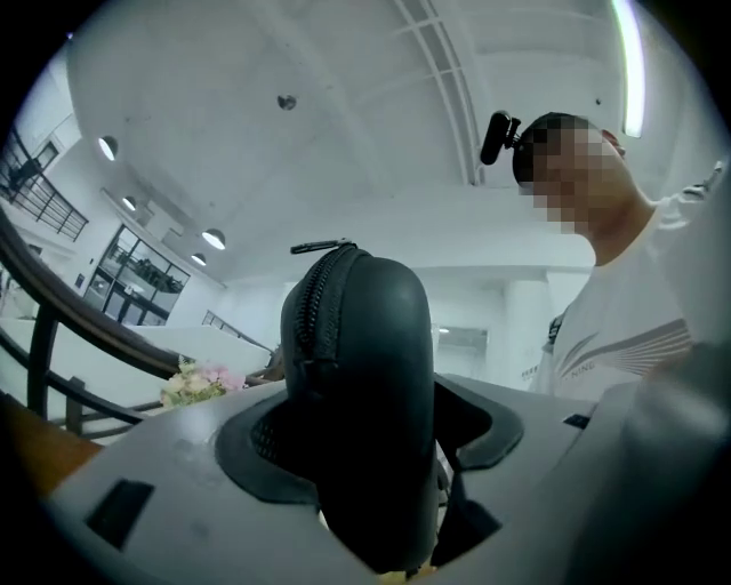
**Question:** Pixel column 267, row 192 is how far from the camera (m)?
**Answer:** about 2.737 m

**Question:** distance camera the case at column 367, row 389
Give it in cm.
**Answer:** about 6.7 cm

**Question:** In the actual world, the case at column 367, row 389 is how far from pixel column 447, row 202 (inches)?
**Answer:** about 87.3 in

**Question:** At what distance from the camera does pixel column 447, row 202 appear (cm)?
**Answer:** about 178.4 cm

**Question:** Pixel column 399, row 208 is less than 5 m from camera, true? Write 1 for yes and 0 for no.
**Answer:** 1

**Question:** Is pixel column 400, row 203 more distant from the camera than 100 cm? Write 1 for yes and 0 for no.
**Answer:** 1

